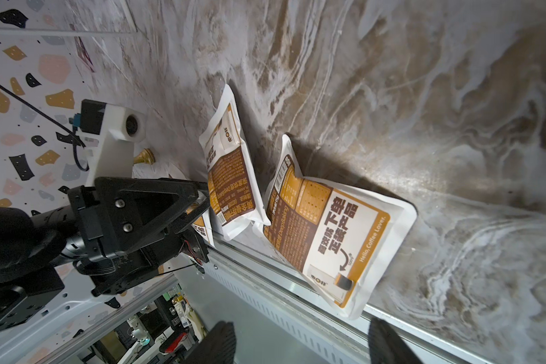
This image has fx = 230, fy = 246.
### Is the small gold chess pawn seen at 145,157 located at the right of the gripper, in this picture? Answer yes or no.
no

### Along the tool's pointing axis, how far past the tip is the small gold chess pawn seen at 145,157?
The small gold chess pawn seen at 145,157 is 336 millimetres ahead.

